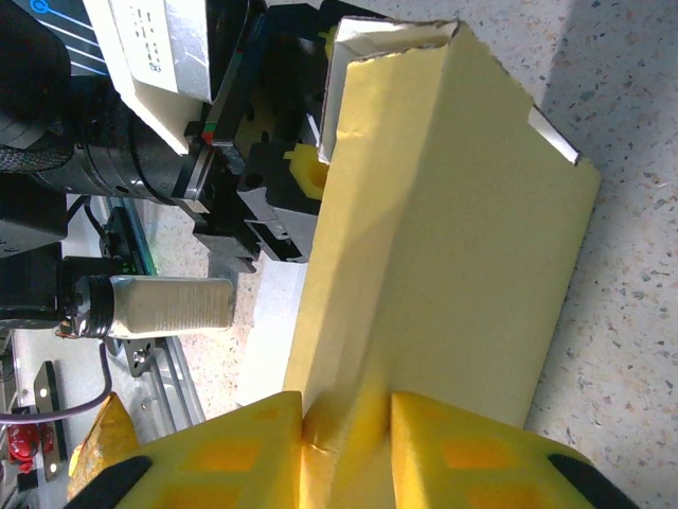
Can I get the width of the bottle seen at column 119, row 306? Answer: 1.6 inches
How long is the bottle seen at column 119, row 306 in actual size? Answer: 4.2 inches
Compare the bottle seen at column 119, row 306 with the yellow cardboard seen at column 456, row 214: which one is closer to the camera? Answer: the yellow cardboard
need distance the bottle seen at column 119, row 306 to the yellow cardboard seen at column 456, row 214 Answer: 9.9 inches
